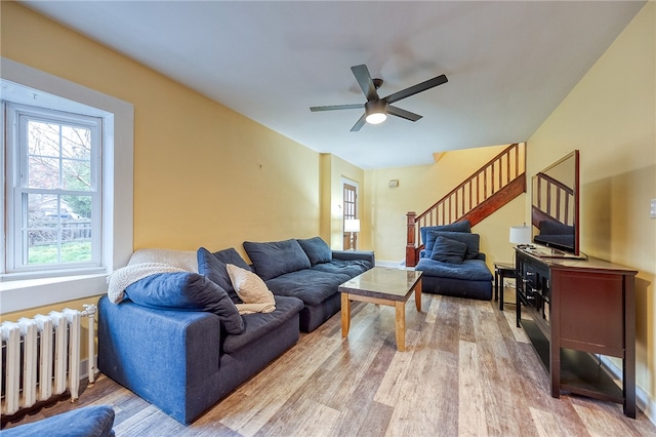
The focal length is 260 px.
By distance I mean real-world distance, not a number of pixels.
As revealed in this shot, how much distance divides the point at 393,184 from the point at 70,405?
6211 mm

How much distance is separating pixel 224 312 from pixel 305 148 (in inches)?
138

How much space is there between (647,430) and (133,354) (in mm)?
3081

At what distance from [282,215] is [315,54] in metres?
2.46

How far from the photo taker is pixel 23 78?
1607 millimetres

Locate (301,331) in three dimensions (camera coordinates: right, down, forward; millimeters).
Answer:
(-273, 1182, 2676)

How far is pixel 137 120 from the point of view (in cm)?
221

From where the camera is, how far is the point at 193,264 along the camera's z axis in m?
2.31

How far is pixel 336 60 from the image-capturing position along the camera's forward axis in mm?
2133

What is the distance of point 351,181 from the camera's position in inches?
240

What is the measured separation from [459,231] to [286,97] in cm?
391

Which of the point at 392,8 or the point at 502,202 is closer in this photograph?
the point at 392,8

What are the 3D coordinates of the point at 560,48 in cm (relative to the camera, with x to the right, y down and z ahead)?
(180, -132, 199)

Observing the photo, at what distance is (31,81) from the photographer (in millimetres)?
1640

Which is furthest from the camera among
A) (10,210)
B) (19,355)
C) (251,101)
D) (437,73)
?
(251,101)

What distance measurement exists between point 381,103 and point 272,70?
1017mm

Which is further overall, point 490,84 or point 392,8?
point 490,84

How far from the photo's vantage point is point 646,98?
163 cm

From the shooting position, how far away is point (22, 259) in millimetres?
1820

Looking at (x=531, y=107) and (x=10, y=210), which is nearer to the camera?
(x=10, y=210)

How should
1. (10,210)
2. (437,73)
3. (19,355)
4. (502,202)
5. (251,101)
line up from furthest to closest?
(502,202), (251,101), (437,73), (10,210), (19,355)

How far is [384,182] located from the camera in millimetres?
6637

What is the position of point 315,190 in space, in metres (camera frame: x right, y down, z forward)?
(-0.25, -0.54, 4.95)
